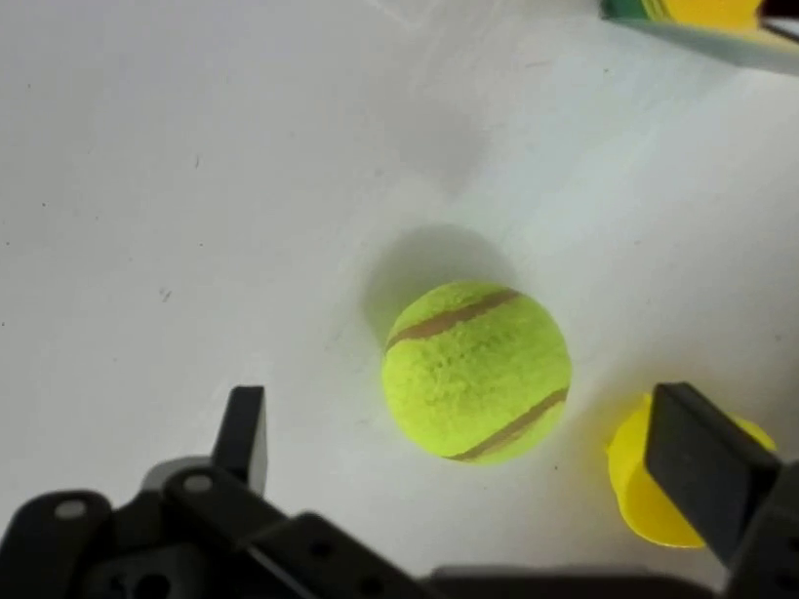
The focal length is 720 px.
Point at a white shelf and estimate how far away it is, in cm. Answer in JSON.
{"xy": [39, 204], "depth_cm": 25.0}
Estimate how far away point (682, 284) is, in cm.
27.5
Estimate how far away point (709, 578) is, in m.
0.342
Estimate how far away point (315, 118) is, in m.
0.243
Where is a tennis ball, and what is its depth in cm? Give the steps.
Location: (477, 374)
Opposite edges: (383, 356), (570, 387)
Size in the image = √((570 - 383)² + (387 - 356)²) = 190 px
Actual size ≈ 6.2 cm
Depth = focal length · actual size / size in the image = 720 · 6.2 / 190 = 23.5 cm
